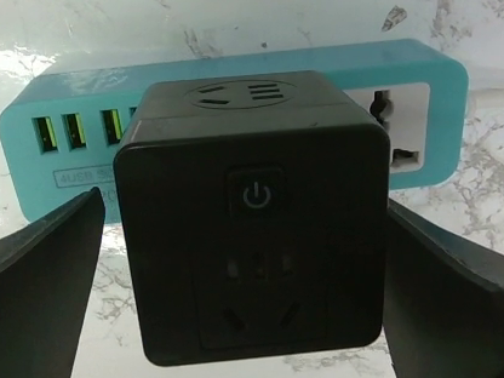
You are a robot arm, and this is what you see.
> On a slide of this picture viewed from its reverse side, which way from the teal power strip is the black cube socket, right or left?
(a) right
(b) left
b
> Were the two exactly the same model, which would appear tinier in this gripper's view, the black cube socket or the teal power strip?
(a) the teal power strip
(b) the black cube socket
a
> The arm sets a ruler down so it separates the black cube socket from the teal power strip. Which side of the ruler is the teal power strip on in the image, right or left?
(a) right
(b) left
b
> Were both items moved onto the same ray from the camera without changing their distances, which would be the occluder, the black cube socket or the teal power strip?
(a) the teal power strip
(b) the black cube socket
b
